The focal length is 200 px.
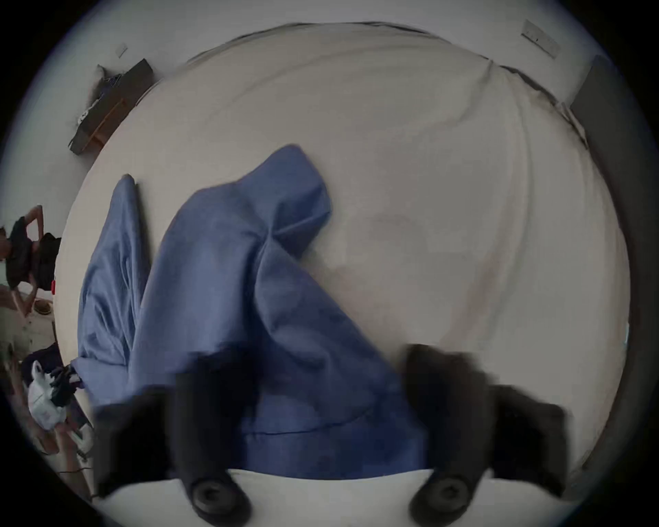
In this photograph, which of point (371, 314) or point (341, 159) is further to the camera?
point (341, 159)

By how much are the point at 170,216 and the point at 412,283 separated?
233mm

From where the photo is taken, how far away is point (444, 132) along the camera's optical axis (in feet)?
0.494

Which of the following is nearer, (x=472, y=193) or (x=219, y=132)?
(x=472, y=193)

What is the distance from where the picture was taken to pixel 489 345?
103 mm

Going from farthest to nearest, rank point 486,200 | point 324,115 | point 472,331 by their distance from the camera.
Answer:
1. point 324,115
2. point 486,200
3. point 472,331

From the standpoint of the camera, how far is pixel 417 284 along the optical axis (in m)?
0.120

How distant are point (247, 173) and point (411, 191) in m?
0.142

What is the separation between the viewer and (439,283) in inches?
4.67

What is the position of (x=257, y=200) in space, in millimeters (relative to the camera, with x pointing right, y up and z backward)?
(-54, 48, -137)

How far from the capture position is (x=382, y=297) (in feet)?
0.397

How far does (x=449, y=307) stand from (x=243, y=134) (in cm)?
25.5

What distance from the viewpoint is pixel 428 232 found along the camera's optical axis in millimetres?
128

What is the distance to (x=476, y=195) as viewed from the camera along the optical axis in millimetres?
131

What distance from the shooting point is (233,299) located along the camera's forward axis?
0.110 meters

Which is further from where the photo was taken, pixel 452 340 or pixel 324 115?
pixel 324 115

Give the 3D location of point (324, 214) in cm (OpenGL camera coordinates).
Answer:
(-0.3, 3.4, -13.4)

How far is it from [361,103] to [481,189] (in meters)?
0.156

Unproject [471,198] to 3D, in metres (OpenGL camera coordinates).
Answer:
(0.119, 0.055, -0.131)

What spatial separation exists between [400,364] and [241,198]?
0.545ft

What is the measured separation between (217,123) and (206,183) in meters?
0.112

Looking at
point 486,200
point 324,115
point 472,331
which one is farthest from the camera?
point 324,115

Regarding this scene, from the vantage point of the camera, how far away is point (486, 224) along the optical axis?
0.407 ft
